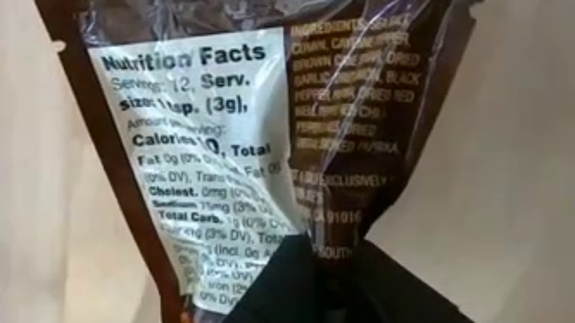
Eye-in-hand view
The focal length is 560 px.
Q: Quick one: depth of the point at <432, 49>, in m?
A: 0.093 m
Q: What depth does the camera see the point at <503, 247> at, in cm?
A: 16.0 cm
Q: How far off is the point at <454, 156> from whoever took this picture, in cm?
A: 15.2 cm
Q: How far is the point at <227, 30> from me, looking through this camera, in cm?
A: 10.0 cm
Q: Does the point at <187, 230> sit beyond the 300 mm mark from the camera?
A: no
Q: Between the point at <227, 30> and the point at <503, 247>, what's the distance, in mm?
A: 105 mm
